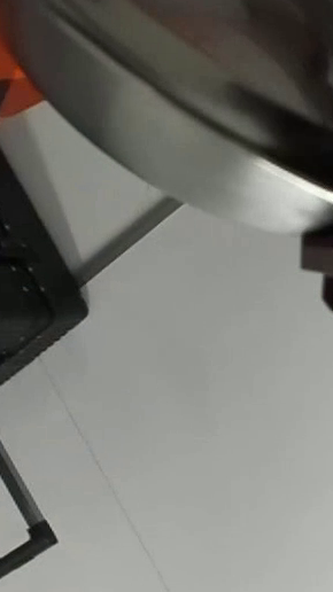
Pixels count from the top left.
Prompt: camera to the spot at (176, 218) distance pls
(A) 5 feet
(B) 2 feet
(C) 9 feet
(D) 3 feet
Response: (A) 5 feet

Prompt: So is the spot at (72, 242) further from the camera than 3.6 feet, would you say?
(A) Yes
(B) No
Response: (A) Yes

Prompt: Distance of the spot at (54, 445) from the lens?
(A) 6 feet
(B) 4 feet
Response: (A) 6 feet

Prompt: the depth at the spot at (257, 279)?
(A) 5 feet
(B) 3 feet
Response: (A) 5 feet

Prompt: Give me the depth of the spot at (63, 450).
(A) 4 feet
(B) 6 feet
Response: (B) 6 feet

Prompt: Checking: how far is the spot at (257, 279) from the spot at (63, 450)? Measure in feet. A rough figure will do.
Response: 2 feet.

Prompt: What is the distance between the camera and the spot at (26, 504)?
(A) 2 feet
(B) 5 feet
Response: (B) 5 feet

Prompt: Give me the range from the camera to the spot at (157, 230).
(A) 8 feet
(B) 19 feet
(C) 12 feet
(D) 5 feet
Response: (D) 5 feet

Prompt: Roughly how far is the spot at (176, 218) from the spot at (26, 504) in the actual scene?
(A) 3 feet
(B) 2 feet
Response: (B) 2 feet

